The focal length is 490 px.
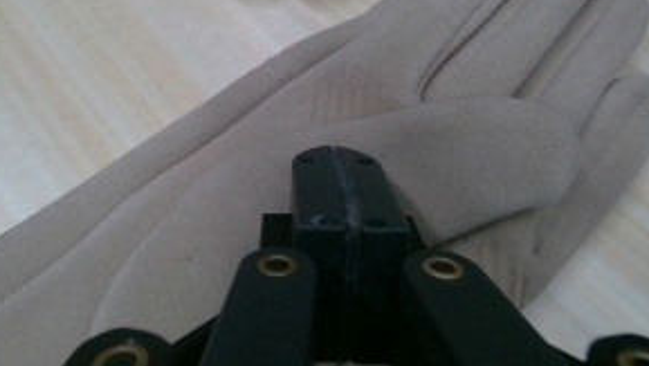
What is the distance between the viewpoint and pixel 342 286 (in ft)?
0.251

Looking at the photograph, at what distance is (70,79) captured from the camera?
12.9 cm

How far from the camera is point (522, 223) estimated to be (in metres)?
0.096

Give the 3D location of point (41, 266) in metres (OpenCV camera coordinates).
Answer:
(-0.055, 0.016, 0.092)

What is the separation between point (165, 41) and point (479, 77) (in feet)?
0.281

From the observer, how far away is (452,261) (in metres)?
0.073

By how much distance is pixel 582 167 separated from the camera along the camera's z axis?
103 millimetres

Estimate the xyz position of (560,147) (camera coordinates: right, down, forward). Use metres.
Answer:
(0.041, -0.007, 0.090)

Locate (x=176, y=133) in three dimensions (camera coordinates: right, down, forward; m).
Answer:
(-0.036, -0.012, 0.116)

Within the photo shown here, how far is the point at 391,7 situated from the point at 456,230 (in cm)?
5.8

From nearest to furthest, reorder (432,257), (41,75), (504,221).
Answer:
(432,257), (504,221), (41,75)

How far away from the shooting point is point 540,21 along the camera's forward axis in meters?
0.112

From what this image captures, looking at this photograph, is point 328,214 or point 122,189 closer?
point 328,214

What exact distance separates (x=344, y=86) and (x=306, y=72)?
10 mm

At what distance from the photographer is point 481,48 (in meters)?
0.109

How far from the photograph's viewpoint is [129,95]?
0.420 ft

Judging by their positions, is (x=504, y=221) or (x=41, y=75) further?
(x=41, y=75)

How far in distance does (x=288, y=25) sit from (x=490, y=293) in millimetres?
99

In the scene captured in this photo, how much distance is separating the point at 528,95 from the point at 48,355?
110 mm

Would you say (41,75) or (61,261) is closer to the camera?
(61,261)

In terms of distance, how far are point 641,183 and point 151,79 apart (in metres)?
0.126

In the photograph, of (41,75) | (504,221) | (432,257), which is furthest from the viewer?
(41,75)

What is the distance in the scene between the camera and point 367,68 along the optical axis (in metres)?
0.109
